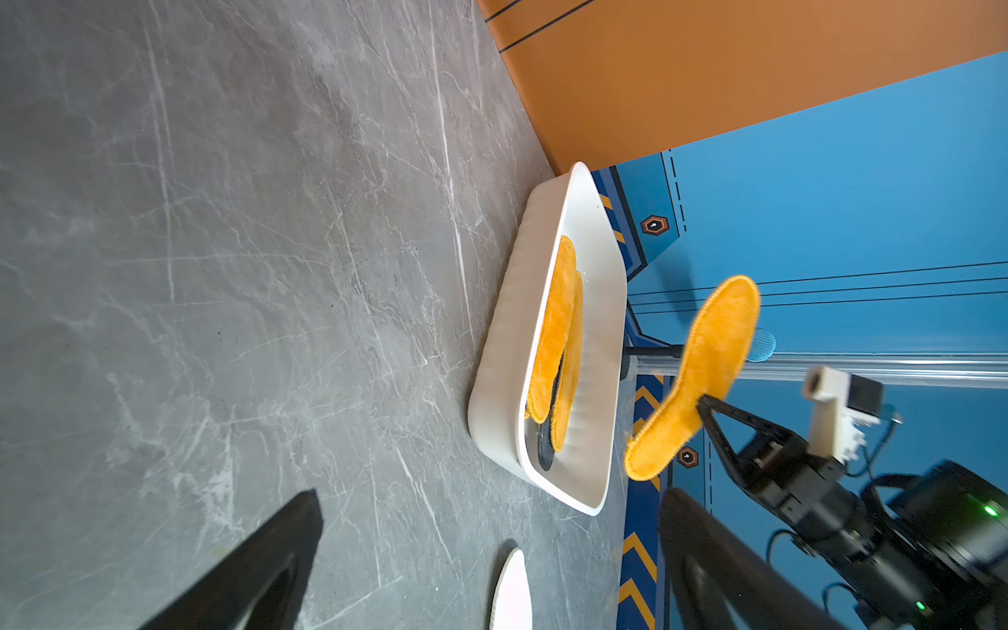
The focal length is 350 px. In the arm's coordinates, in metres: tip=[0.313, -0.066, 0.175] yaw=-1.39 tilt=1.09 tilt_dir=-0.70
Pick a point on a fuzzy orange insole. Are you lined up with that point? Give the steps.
Fuzzy orange insole: pixel (722, 329)
Going straight down, the gripper lands at: (236, 438)
Error right in the image ≈ 0.342 m
Error up in the image ≈ 0.065 m
Image right, in the arm's axes = (cos(yaw), sin(yaw)) = (cos(-1.39), sin(-1.39)) = (0.180, -0.984)
Image up, in the arm's axes = (-sin(yaw), cos(yaw)) = (0.984, 0.180)
Move = error right × image right + error up × image up = 0.342 × (0.180, -0.984) + 0.065 × (0.984, 0.180) = (0.126, -0.325) m
New position = tip + move = (0.313, -0.066) + (0.126, -0.325) = (0.439, -0.391) m
Distance to move = √(0.126² + (-0.325)²) = 0.349 m
Lined up (within 0.02 m)? 0.349 ≥ 0.02, so no
